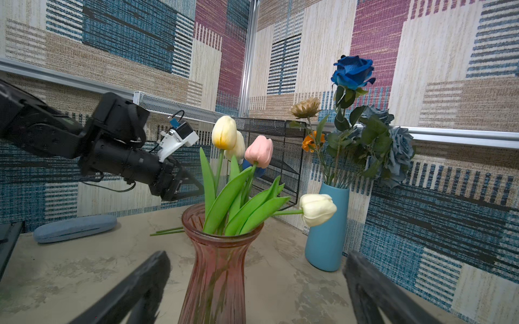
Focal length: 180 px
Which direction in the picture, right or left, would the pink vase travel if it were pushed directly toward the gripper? right
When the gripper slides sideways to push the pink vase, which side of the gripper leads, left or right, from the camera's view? left
